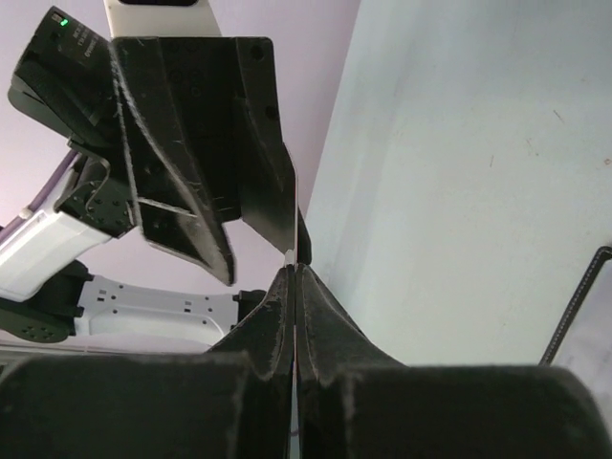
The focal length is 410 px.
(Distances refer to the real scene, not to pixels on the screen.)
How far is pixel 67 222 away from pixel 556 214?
14.94 inches

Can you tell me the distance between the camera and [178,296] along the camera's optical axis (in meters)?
0.536

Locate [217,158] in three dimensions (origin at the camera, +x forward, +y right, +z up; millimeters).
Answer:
(231, -50, 40)

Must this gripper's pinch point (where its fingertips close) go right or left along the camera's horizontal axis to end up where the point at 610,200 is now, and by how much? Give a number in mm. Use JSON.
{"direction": "right", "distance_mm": 194}

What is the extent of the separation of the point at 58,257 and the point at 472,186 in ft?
1.297

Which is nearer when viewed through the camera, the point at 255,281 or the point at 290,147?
the point at 290,147

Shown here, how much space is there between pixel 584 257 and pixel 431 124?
0.798ft

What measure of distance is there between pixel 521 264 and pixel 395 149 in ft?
0.858

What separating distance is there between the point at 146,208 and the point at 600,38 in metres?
0.318

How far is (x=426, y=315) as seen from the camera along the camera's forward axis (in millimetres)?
412

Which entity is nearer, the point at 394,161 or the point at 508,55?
the point at 508,55

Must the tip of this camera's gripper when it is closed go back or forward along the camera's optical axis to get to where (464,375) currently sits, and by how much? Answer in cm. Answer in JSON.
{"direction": "back", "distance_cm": 11.7}

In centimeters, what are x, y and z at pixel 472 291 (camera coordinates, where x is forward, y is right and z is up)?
(35.7, 14.4, -5.3)

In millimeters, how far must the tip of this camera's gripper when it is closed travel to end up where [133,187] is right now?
110

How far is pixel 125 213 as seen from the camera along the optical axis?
327mm

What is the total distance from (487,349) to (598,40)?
0.782 feet

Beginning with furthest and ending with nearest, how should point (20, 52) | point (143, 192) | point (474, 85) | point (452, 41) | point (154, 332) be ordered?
point (20, 52), point (154, 332), point (452, 41), point (474, 85), point (143, 192)

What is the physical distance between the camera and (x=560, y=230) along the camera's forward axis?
286 millimetres

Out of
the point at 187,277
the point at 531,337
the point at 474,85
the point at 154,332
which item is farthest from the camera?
the point at 187,277

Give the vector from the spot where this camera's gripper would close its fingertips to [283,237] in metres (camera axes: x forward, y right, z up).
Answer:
(0.047, -0.007, 0.013)

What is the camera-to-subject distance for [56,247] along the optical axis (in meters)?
0.371

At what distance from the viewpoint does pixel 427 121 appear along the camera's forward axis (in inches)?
18.53

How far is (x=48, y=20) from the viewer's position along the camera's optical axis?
0.237m

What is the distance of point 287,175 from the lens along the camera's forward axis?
193mm

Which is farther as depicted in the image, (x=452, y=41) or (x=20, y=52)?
(x=20, y=52)

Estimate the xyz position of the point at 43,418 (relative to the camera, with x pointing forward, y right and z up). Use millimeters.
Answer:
(30, -19, -14)

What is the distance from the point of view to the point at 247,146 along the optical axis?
21.4 centimetres
